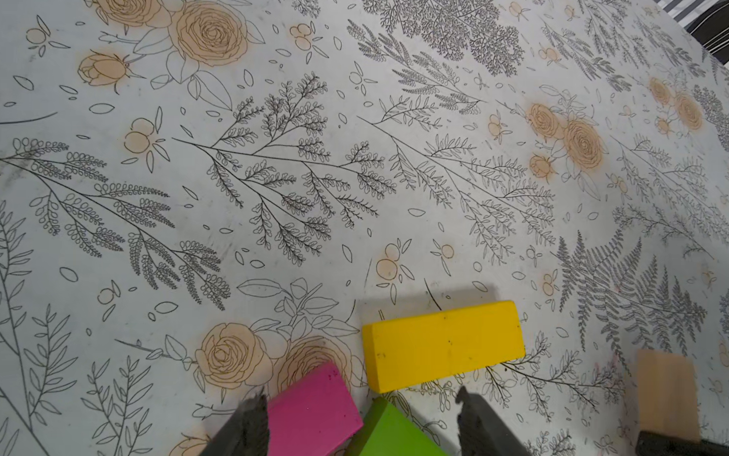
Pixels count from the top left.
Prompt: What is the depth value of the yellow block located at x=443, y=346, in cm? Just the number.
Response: 17

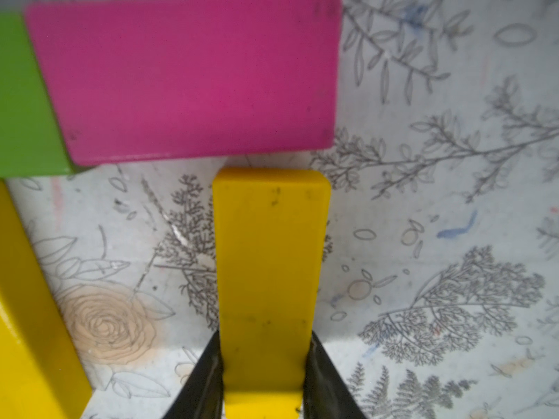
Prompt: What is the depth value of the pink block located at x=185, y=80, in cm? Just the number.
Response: 5

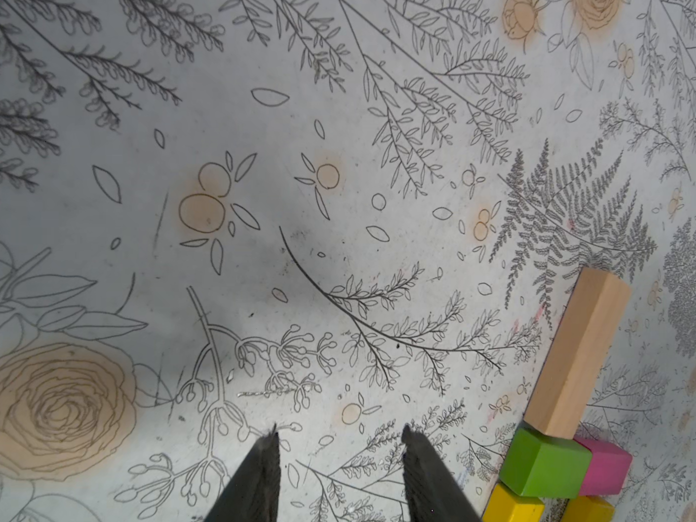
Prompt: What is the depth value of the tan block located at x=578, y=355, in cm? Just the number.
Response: 18

